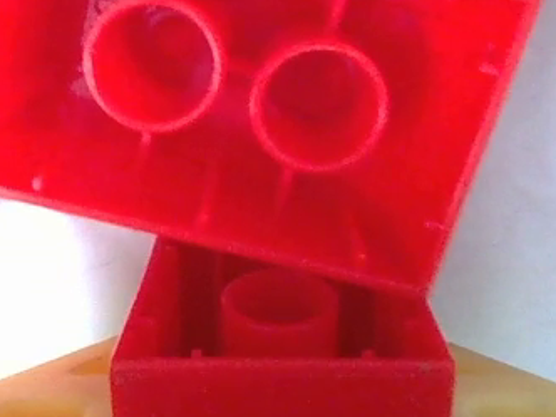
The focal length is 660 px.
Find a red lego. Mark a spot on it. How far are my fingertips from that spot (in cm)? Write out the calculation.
Where the fingertips would meet: pixel (277, 367), depth ≈ 9.4 cm
Red lego: pixel (280, 399), depth ≈ 5.9 cm
Forward = object depth - fingertip depth = 5.9 - 9.4 = -3.5 cm
Right of the fingertips ≈ 0.0 cm
Down from the fingertips ≈ -1.0 cm
Total distance = √(forward² + right² + down²) = √((-3.5)² + 0.0² + (-1.0)²) = 3.6 cm
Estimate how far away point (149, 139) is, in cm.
7.1
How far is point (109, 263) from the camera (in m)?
0.091
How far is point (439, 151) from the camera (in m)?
0.066
